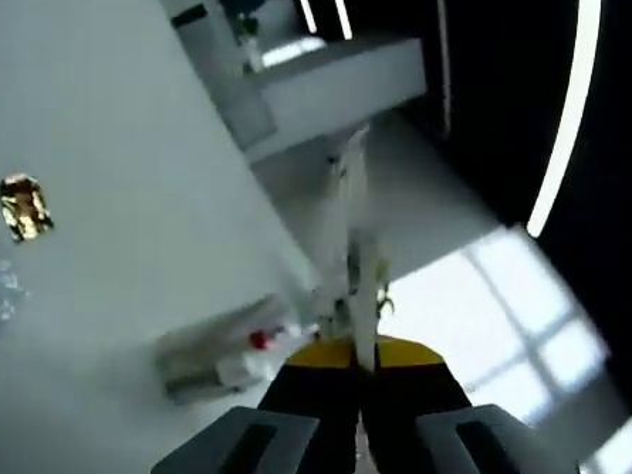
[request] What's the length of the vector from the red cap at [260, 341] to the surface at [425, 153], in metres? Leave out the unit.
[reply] 3.19
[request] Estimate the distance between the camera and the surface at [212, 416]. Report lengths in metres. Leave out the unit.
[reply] 0.34
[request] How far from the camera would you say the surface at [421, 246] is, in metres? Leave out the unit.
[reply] 2.58
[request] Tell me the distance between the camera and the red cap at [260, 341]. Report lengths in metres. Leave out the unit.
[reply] 0.33
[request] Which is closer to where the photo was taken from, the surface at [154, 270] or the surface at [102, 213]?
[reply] surface at [102, 213]
